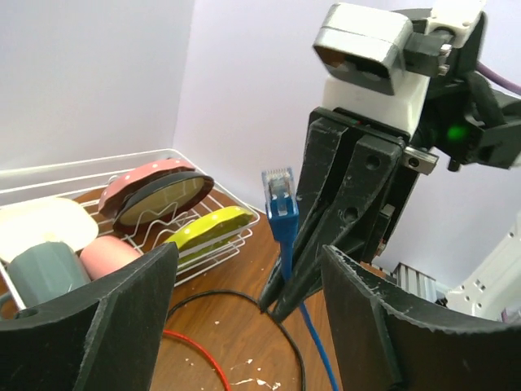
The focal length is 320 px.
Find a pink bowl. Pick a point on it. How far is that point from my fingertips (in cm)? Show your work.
Where the fingertips would meet: at (248, 250), depth ≈ 14.8 cm
Pink bowl: at (112, 197), depth ≈ 54.2 cm
Forward = object depth - fingertip depth = 54.2 - 14.8 = 39.4 cm
Right of the fingertips ≈ -25.4 cm
Down from the fingertips ≈ -2.5 cm
Distance = sqrt(forward^2 + right^2 + down^2) = sqrt(39.4^2 + (-25.4)^2 + (-2.5)^2) = 46.9 cm
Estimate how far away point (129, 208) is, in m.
0.517
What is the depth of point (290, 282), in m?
0.191
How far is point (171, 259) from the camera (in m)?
0.136
